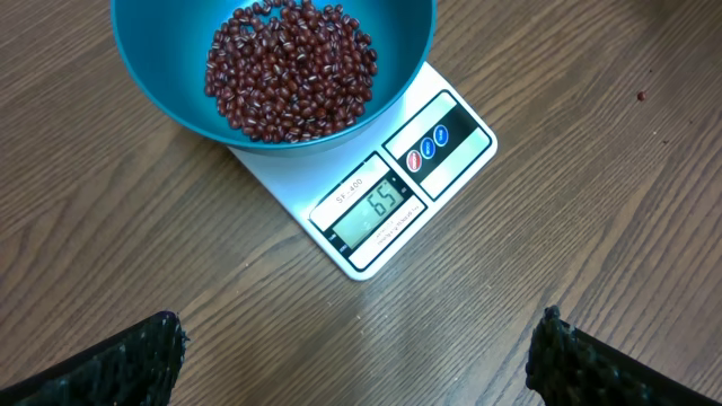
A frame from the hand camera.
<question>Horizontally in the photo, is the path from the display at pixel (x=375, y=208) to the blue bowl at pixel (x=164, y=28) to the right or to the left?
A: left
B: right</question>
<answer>A: left</answer>
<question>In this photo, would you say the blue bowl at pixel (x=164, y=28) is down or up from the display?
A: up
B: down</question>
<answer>A: up</answer>
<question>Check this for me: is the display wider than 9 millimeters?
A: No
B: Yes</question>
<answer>B: Yes</answer>
